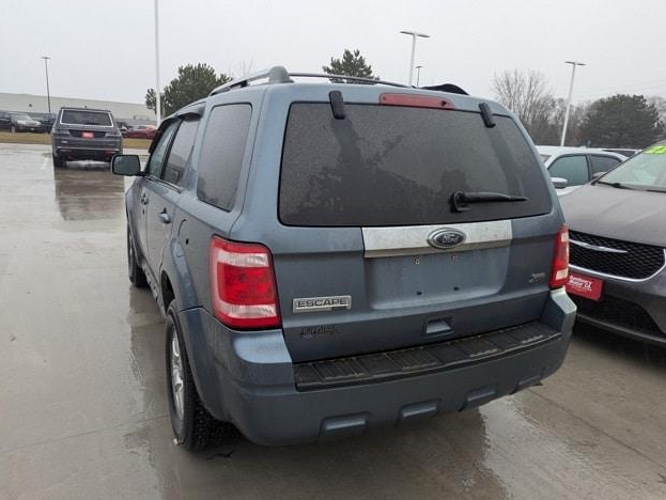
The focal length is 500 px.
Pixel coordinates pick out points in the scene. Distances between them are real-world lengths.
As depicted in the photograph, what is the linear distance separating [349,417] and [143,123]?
61923 millimetres

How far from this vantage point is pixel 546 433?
2.88 metres

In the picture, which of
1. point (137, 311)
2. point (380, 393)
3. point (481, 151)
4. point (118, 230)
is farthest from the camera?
point (118, 230)

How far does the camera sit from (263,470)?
97.6 inches

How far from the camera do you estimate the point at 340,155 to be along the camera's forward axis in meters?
2.01

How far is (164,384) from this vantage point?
3284 mm

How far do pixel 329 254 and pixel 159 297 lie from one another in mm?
1744

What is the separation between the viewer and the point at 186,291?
2.31m

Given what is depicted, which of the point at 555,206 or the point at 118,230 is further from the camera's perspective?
the point at 118,230

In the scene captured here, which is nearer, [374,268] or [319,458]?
[374,268]

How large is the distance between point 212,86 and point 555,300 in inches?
1448

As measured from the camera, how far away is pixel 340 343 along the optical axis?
1996mm

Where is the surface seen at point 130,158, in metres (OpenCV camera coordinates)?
(-1.67, -0.75, 4.12)

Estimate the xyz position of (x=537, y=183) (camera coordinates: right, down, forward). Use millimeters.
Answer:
(1035, -339, 2523)

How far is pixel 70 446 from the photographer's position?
8.52 ft

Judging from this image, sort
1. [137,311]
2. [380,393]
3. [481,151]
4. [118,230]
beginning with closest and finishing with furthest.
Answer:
[380,393], [481,151], [137,311], [118,230]

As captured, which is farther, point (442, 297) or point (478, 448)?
point (478, 448)

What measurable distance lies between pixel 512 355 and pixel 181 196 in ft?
6.16

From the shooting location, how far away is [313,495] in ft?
7.63

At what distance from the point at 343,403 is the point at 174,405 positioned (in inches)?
48.7

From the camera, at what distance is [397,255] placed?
2.06 m

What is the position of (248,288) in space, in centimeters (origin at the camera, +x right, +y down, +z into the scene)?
(-32, 15, 187)

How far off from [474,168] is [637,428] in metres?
1.97
